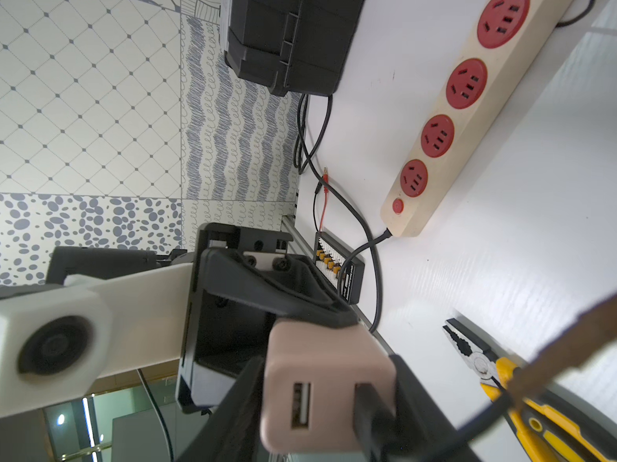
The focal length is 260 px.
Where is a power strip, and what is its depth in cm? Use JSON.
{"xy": [519, 17], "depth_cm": 18.8}
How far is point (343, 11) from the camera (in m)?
0.393
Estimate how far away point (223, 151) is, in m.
0.640
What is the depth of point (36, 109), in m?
0.478
